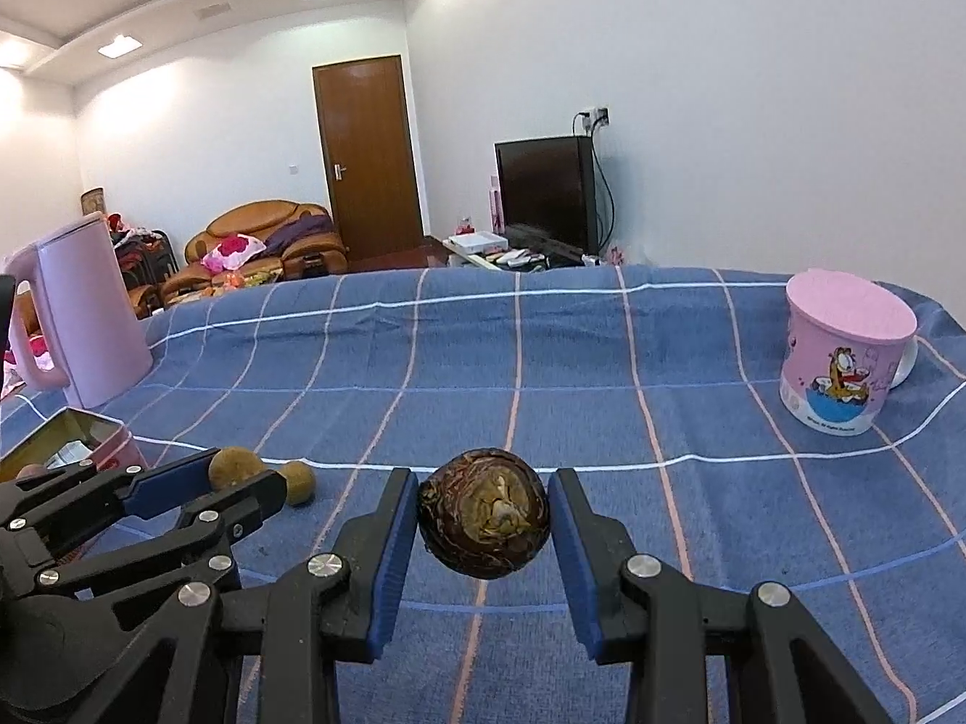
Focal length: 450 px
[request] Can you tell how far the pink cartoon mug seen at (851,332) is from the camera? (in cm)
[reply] 19.1cm
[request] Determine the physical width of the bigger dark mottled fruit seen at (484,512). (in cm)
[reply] 3.4cm
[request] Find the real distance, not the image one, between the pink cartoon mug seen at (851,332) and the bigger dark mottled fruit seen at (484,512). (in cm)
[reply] 23.6cm
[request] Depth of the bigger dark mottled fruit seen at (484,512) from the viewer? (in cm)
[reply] 10.7cm
